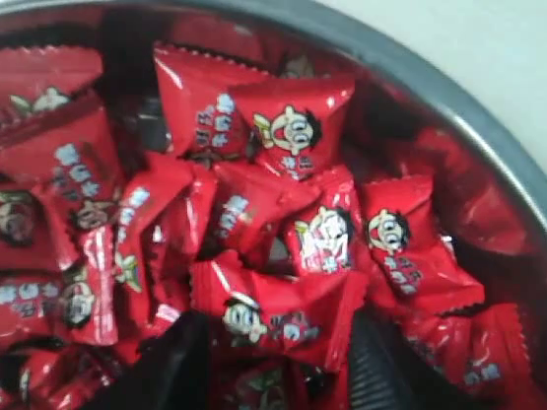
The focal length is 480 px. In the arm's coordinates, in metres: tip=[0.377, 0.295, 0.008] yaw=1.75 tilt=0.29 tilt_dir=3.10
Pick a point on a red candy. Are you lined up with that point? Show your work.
Red candy: pixel (298, 115)
Going straight down, the gripper lands at: (280, 344)
Offset right in the picture ≈ 0.003 m
Offset up in the picture ≈ 0.055 m
Picture right, in the arm's axes = (cos(yaw), sin(yaw)) = (cos(1.75), sin(1.75)) = (-0.178, 0.984)
Picture up, in the arm's axes = (-sin(yaw), cos(yaw)) = (-0.984, -0.178)
Move = offset right × picture right + offset up × picture up = 0.003 × (-0.178, 0.984) + 0.055 × (-0.984, -0.178) = (-0.055, -0.007) m
Goal = tip + move = (0.377, 0.295) + (-0.055, -0.007) = (0.322, 0.288) m
Length of the move = √((-0.055)² + (-0.007)²) = 0.055 m
Lined up (within 0.02 m)? 0.055 ≥ 0.02, so no
